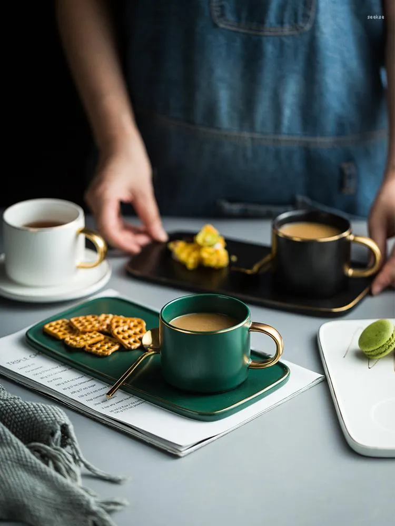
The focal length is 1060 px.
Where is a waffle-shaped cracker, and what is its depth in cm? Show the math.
Location: (83, 339)
Edges: (64, 342), (104, 335)
Size in pixels = √((104 − 64)² + (342 − 335)²) = 41 px
Actual size ≈ 3.8 cm
Distance from the camera = focal length × actual size ÷ size in pixels = 1060 × 3.8 ÷ 41 = 98.2 cm
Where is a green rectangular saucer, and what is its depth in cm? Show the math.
Location: (152, 371)
Edges: (30, 329), (268, 394)
Size in pixels = √((268 − 30)² + (394 − 329)²) = 247 px
Actual size ≈ 22.1 cm
Distance from the camera = focal length × actual size ÷ size in pixels = 1060 × 22.1 ÷ 247 = 94.8 cm
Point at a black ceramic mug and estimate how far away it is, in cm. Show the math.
Location: (316, 253)
Edges: (272, 244), (379, 266)
Size in pixels = √((379 − 272)² + (266 − 244)²) = 109 px
Actual size ≈ 11.6 cm
Distance from the camera = focal length × actual size ÷ size in pixels = 1060 × 11.6 ÷ 109 = 112.8 cm
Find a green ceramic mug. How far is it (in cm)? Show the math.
Location: (208, 346)
Edges: (144, 343), (283, 346)
Size in pixels = √((283 − 144)² + (346 − 343)²) = 139 px
Actual size ≈ 12.1 cm
Distance from the camera = focal length × actual size ÷ size in pixels = 1060 × 12.1 ÷ 139 = 92.3 cm
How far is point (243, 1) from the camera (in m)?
1.266
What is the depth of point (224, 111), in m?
1.326
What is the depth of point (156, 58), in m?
1.335
